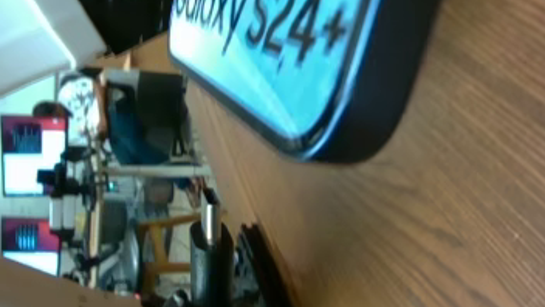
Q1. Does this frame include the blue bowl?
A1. No

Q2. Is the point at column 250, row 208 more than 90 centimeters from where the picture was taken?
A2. No

